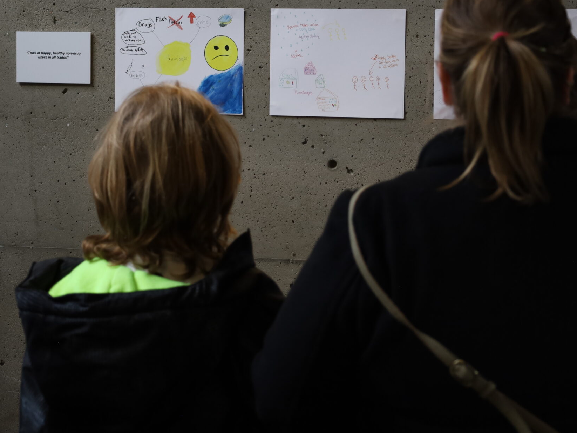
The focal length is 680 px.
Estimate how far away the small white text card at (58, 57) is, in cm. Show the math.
Endpoints: (16, 57), (90, 57)
Real span ≈ 28.2 cm
Span in pixels = 90 - 16 = 74 px
Distance from the camera = focal length · real span / span in pixels = 680 · 28.2 / 74 = 259.1 cm
